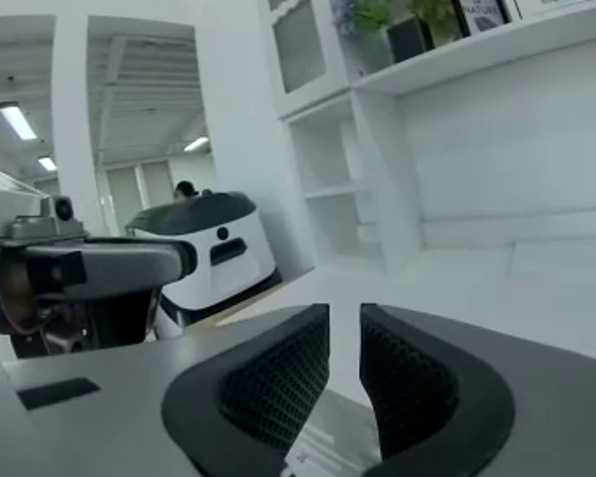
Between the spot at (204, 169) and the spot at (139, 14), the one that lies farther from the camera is the spot at (204, 169).
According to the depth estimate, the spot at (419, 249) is 31.0in from the camera.
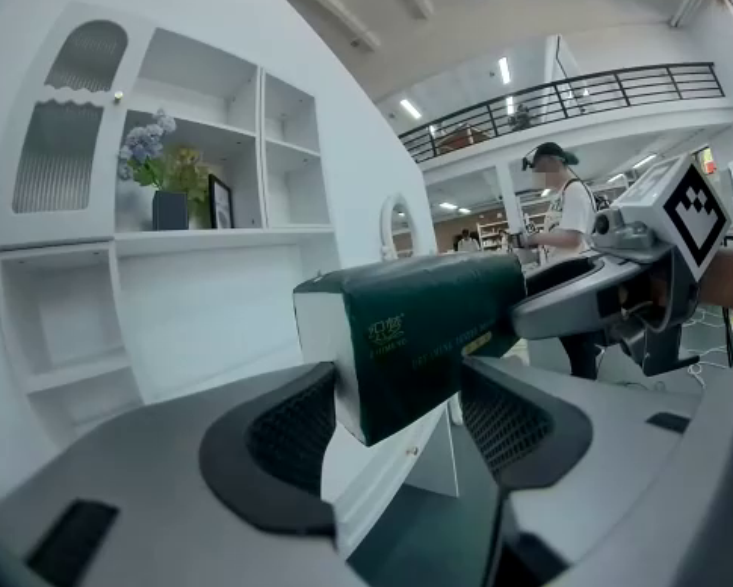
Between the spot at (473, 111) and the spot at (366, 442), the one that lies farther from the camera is the spot at (473, 111).
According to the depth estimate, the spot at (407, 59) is 128.4in from the camera.
